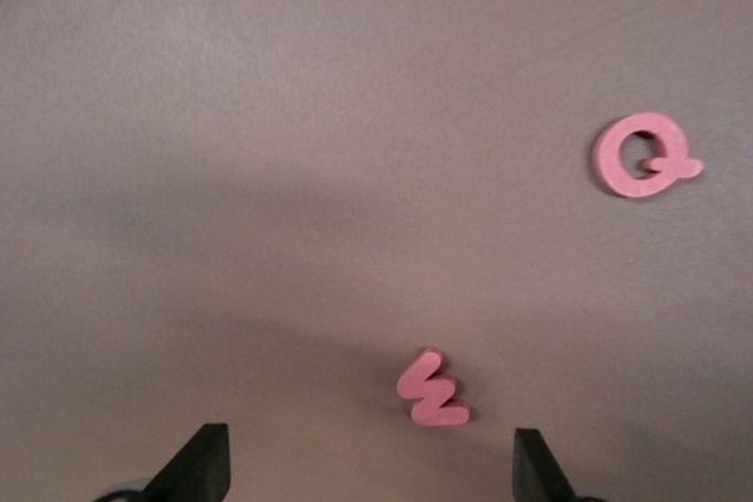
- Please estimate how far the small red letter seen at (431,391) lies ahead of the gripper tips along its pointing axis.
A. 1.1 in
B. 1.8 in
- B
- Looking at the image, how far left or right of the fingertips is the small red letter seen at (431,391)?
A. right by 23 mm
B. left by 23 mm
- A
